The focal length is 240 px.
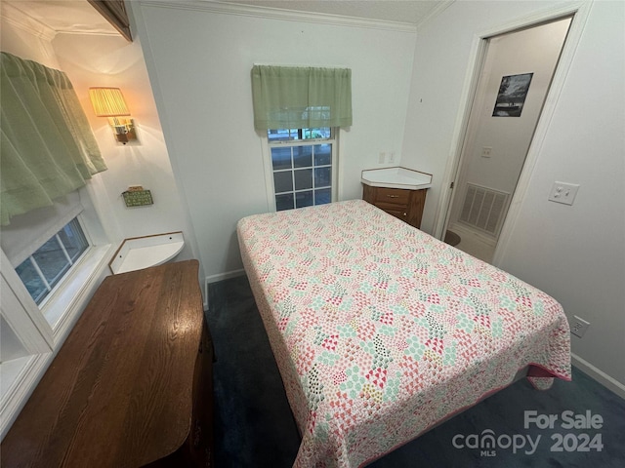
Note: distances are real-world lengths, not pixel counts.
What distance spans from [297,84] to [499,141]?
94.4 inches

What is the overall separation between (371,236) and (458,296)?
2.38 feet

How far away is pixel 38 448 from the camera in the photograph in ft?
2.14

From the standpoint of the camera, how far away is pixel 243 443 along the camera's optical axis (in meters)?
1.24

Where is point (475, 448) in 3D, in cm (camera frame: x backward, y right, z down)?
(-121, 81, 107)

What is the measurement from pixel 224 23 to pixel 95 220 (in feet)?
5.60

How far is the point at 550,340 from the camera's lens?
1.13 meters

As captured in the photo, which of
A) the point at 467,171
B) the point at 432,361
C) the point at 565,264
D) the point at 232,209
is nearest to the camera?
the point at 432,361

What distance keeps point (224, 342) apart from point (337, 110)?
7.36 ft

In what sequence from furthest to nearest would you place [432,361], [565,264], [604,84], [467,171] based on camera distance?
[467,171] → [565,264] → [604,84] → [432,361]

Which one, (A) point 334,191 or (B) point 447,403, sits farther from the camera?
(A) point 334,191

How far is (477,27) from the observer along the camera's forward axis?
187 cm

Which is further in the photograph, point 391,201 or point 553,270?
point 391,201

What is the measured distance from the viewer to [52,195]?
3.57 feet

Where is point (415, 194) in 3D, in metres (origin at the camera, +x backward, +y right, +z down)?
(-2.50, 1.07, -0.41)

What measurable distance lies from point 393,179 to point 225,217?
73.7 inches

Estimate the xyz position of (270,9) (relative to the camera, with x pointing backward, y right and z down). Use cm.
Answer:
(-187, -33, -174)

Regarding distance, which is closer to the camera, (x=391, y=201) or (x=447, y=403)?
(x=447, y=403)

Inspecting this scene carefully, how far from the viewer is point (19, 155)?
92cm

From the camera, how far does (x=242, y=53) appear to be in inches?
76.1

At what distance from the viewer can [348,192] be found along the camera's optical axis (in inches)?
109

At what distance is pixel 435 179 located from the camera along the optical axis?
8.16ft

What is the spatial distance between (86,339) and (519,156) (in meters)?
3.80
